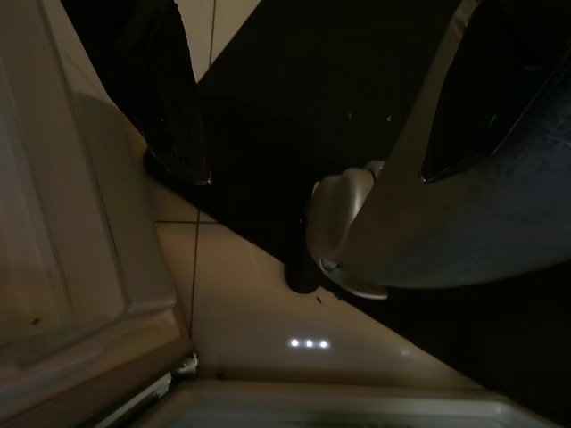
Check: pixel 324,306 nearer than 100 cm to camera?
yes
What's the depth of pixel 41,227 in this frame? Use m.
From the viewpoint of this photo, pixel 41,227 is 0.298 m away.
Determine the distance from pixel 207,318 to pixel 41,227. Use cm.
The distance separating pixel 207,318 and pixel 41,227 is roughly 35.3 cm.
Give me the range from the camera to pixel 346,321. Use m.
In camera coordinates, pixel 346,321 has a depth of 0.606 m.
